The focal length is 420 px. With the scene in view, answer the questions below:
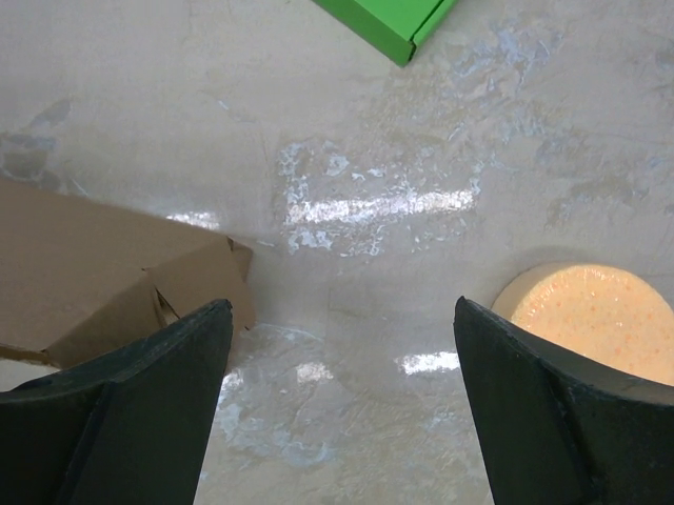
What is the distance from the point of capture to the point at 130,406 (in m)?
0.079

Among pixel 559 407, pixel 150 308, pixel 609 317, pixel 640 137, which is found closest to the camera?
pixel 559 407

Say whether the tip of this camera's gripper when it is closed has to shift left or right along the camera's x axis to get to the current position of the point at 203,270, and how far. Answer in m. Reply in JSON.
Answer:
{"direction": "left", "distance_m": 0.063}

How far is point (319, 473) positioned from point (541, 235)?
0.224 m

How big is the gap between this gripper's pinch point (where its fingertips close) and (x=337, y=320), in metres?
0.135

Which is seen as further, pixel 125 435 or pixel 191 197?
pixel 191 197

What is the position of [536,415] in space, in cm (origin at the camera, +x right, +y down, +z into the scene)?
(4.0, 3.3, 8.6)

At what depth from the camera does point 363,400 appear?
0.927 feet

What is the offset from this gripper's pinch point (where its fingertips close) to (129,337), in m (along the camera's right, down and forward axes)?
(-0.071, 0.008, -0.012)

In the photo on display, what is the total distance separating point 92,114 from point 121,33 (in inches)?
2.35

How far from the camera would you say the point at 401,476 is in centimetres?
28.3

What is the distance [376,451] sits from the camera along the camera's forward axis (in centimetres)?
28.3

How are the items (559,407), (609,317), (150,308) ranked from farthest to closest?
(609,317)
(150,308)
(559,407)

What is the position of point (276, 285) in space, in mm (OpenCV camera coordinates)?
(-47, 18, 283)

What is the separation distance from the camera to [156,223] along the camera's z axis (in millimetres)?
223

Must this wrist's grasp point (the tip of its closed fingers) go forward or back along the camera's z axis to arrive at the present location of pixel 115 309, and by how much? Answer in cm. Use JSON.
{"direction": "back", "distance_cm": 1.9}

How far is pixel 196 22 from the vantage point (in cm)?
28.2

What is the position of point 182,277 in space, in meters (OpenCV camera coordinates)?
(-0.068, 0.008, 0.173)

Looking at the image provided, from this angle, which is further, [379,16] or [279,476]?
[279,476]

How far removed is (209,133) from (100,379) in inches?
9.32

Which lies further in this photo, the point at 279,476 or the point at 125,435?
the point at 279,476

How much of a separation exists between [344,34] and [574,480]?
0.288 metres

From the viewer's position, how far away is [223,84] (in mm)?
282

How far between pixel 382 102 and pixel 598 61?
0.496 ft

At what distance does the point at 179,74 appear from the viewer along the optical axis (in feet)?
0.927

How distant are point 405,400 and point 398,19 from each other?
248mm

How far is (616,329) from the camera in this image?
0.788 ft
